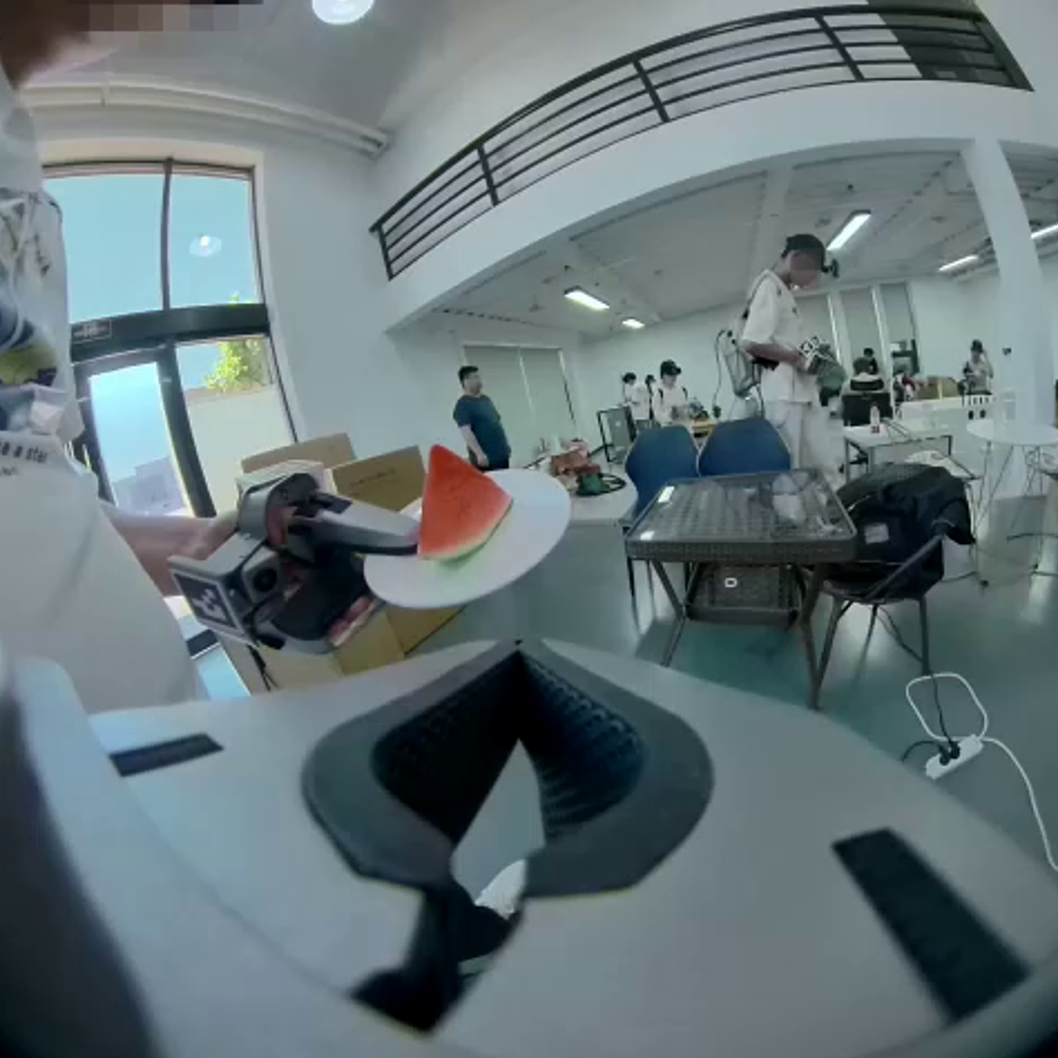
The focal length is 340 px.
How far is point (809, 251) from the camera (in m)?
1.096
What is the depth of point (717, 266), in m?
3.777
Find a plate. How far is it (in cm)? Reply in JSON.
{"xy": [407, 581], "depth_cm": 19.7}
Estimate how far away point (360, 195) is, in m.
2.938
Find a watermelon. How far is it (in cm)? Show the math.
Location: (463, 510)
Endpoints: (458, 557), (472, 464)
Size in the image = √((472 - 458)² + (557 - 464)²) = 94 px
Real size ≈ 6.2 cm
Distance from the camera = focal length · real size / size in the image = 340 · 6.2 / 94 = 22.4 cm
